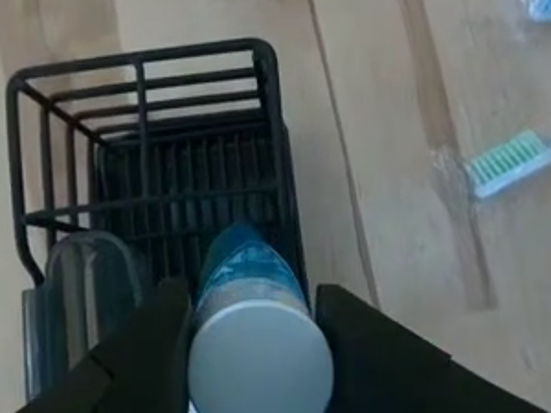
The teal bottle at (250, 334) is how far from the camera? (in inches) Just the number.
3.6
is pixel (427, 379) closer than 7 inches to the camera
Yes
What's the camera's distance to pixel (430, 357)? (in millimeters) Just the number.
79
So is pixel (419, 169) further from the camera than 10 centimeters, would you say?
Yes
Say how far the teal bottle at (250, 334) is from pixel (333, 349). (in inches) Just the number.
0.5
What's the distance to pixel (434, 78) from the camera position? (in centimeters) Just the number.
26.0
